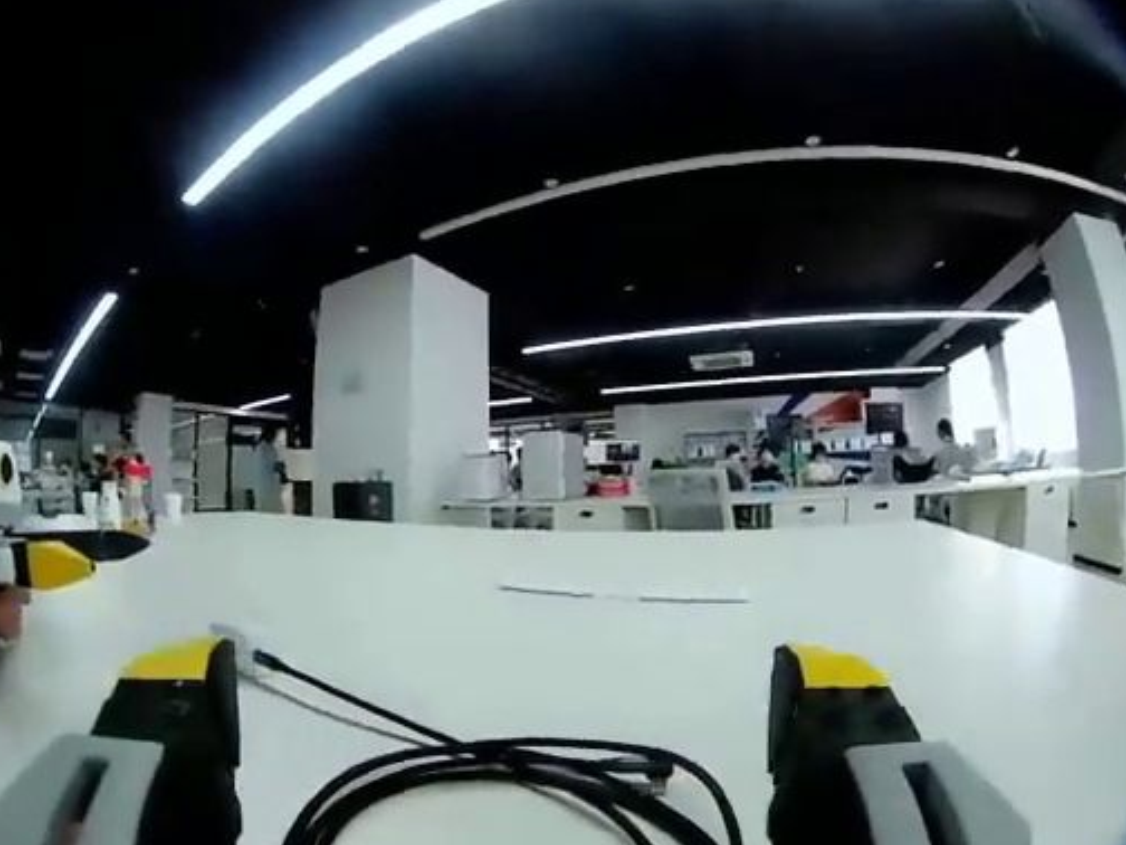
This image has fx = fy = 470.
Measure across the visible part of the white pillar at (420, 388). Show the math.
True size ≈ 146.6 cm
Edge pixels: (313, 388), (488, 388)
Size in pixels = 488 - 313 = 175 px
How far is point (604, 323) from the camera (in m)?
5.01
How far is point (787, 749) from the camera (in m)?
0.07
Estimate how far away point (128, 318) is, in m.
3.72
